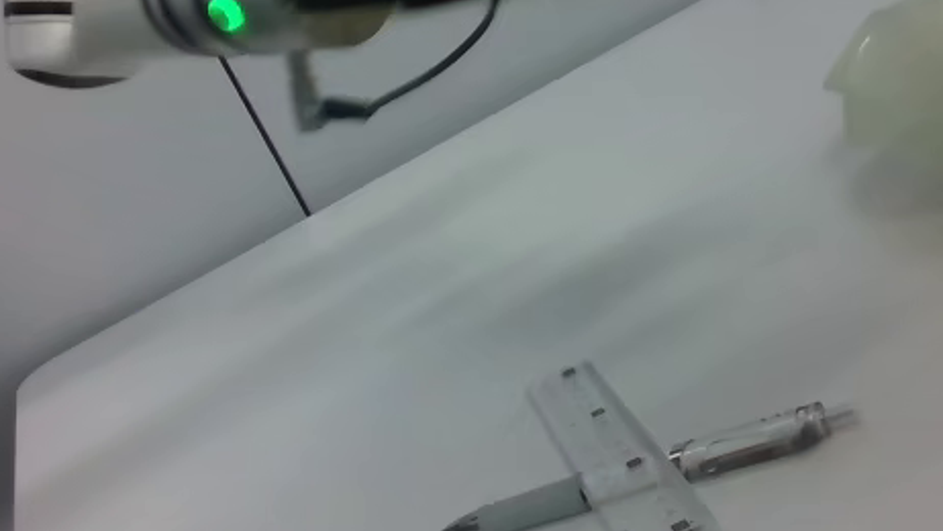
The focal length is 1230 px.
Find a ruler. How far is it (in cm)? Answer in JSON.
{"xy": [646, 505], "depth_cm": 38.9}
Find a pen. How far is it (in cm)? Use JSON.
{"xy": [801, 429], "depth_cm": 40.2}
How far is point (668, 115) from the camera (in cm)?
74.2
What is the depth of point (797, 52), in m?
0.75
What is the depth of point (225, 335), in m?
0.72
